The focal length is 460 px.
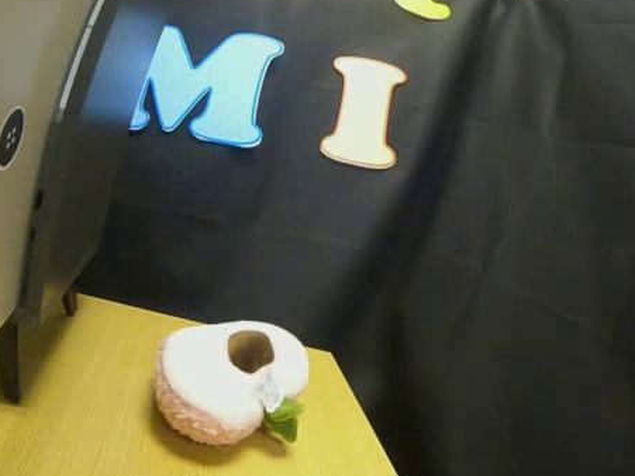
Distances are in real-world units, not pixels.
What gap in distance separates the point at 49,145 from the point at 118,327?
36.7 cm

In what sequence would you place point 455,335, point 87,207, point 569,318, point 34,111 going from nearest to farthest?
point 34,111
point 87,207
point 569,318
point 455,335

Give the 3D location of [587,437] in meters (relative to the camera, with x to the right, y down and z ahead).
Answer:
(0.467, 0.326, 0.575)

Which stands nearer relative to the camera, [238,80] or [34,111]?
[34,111]

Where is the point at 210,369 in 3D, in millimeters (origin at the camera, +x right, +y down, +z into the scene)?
(-98, 139, 395)

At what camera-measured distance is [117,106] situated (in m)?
0.456

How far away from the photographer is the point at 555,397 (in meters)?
0.653

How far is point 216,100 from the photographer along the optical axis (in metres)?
0.840

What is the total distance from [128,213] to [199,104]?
0.279 m

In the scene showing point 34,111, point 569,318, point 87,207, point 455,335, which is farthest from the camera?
point 455,335

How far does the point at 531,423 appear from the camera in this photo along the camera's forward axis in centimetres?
66.2

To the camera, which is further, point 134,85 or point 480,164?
point 480,164

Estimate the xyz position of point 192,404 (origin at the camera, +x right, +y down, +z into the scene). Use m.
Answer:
(-0.109, 0.168, 0.364)

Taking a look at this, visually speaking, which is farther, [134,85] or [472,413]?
[472,413]

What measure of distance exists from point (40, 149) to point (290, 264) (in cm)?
66.0

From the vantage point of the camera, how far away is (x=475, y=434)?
72.3 centimetres

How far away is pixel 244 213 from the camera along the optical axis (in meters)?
0.882

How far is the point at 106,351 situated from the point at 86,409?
128 millimetres

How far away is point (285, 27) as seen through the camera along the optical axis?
0.908 metres

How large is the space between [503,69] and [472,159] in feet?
1.007

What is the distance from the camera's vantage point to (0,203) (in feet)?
0.760

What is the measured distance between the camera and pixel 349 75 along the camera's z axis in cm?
95.2

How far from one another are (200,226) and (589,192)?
0.758 metres
